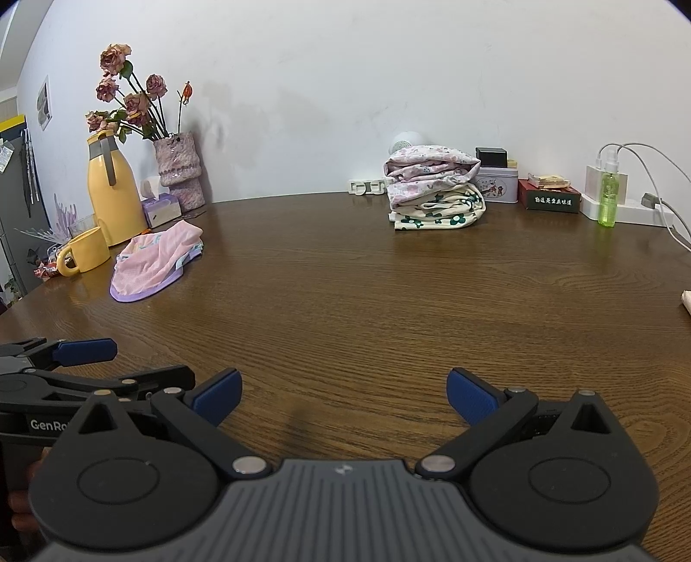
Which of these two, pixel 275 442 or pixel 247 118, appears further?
pixel 247 118

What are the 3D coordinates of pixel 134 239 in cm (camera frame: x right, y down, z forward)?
(-42.4, -11.1, 54.1)

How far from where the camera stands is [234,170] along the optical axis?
33.50 inches

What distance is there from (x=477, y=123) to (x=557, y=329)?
19.30 inches

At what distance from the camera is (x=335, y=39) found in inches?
21.71

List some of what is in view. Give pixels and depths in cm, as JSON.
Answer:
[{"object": "tin", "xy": [496, 183], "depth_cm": 51.8}]

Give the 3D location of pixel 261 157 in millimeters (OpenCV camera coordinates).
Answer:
(-228, -369, 790)

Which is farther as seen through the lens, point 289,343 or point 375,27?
point 375,27

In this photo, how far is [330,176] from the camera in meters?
0.738

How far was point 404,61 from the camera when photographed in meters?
0.526

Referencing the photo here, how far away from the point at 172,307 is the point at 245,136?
62.6cm

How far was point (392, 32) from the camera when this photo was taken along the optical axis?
0.498m

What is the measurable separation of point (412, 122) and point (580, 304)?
514mm

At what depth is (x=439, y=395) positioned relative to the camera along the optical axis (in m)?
0.190

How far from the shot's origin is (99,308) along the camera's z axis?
380mm

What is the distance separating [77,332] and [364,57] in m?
0.728

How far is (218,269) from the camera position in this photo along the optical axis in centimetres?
42.7
